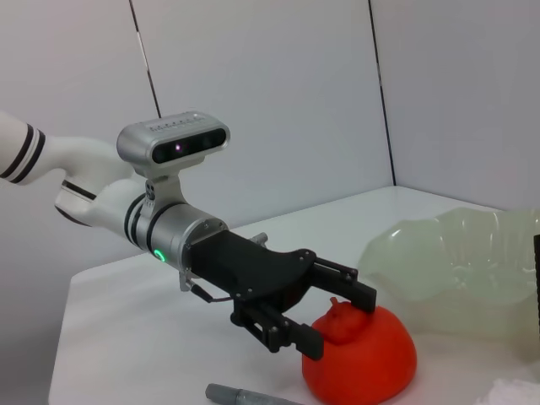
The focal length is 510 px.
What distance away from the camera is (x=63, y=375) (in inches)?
19.62

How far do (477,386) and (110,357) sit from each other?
1.132 feet

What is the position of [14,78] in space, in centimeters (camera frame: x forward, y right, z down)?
(77.6, -39.3, -18.8)

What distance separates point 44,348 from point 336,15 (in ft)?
2.465

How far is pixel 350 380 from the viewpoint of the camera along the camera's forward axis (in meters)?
0.360

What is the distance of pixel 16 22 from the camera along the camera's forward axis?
2.504ft

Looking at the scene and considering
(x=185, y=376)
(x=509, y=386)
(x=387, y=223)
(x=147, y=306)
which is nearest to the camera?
(x=509, y=386)

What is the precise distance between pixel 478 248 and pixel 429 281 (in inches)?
2.62

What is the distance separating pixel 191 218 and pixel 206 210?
46.6 centimetres

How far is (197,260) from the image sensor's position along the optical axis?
0.423 metres

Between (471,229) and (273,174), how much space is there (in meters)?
0.436

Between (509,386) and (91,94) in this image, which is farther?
(91,94)

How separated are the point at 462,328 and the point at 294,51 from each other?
610mm

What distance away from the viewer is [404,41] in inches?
33.33

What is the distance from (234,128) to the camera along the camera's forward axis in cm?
89.3

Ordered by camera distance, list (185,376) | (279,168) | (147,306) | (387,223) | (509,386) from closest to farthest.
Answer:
(509,386) → (185,376) → (147,306) → (387,223) → (279,168)

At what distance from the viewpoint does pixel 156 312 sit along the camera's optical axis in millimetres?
606

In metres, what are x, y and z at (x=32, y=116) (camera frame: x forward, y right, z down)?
(0.793, -0.374, -0.135)

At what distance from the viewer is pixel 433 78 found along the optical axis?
0.801m

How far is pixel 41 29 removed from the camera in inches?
30.54

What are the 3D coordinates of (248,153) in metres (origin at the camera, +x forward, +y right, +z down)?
(0.908, -0.048, -0.090)

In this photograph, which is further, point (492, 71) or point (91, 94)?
point (91, 94)
